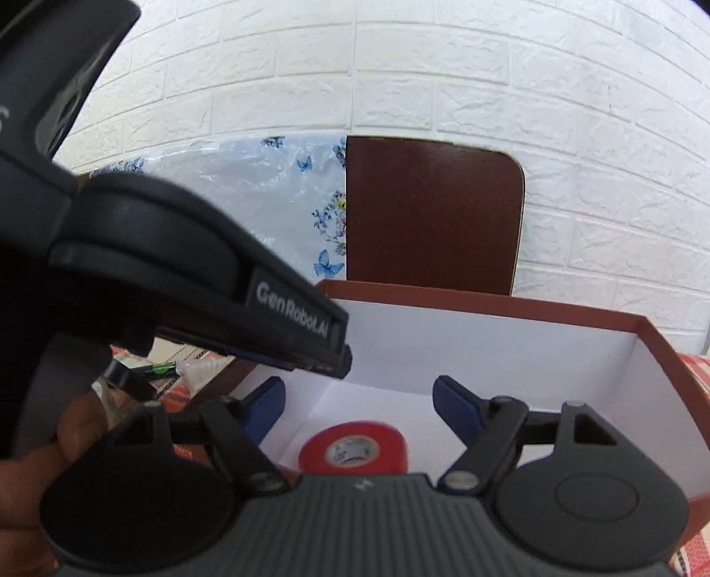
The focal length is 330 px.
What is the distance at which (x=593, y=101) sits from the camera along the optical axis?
290 millimetres

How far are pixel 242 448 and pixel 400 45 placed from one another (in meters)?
0.43

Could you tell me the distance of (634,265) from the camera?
35.8cm

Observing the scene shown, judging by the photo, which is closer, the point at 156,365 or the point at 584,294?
the point at 156,365

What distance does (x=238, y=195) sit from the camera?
383 millimetres

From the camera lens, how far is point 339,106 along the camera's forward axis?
350mm

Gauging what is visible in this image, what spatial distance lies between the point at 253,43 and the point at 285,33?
4.8 centimetres

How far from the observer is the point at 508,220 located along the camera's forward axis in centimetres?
35.1

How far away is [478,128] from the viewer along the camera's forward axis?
13.26 inches

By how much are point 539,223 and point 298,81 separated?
0.35 m

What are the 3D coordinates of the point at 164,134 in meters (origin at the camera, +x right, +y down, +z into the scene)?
(-0.300, -0.259, 0.384)

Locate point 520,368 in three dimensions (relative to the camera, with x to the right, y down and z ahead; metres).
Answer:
(0.132, 0.052, 0.253)

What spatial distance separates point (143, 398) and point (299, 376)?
147mm

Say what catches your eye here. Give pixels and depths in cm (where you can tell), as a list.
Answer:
- box (488, 306): 24.5 cm
- roll (353, 451)

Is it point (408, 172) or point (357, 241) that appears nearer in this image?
point (408, 172)

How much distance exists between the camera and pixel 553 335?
0.23m

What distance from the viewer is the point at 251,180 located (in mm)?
375
